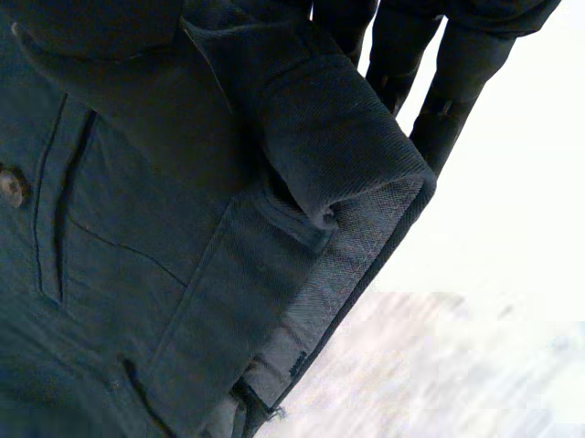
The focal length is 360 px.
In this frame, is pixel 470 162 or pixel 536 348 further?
pixel 470 162

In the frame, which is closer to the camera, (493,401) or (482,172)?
(493,401)

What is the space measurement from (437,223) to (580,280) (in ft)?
0.687

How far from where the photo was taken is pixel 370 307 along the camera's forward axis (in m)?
0.509

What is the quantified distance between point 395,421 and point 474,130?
0.487 metres

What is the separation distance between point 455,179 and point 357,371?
1.125 feet

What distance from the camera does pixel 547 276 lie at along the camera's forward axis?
0.514 metres

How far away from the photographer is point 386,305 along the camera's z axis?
509 mm

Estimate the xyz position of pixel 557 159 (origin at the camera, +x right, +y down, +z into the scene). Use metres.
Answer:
(0.447, -0.095, 0.596)

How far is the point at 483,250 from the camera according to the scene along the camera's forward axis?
53.6 cm

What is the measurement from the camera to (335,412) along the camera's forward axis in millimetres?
455

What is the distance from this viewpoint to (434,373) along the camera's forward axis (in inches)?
18.45

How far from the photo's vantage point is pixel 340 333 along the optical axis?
497 mm

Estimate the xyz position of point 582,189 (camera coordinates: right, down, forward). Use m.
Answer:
(0.469, -0.043, 0.570)

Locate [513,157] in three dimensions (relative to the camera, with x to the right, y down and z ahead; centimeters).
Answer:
(37.7, -9.9, 60.2)

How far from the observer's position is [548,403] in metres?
0.447

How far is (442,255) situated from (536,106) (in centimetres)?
35.4

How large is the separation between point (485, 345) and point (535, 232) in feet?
0.644

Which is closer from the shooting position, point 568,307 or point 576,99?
point 568,307

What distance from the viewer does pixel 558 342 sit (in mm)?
477

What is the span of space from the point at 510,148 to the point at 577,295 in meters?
0.253
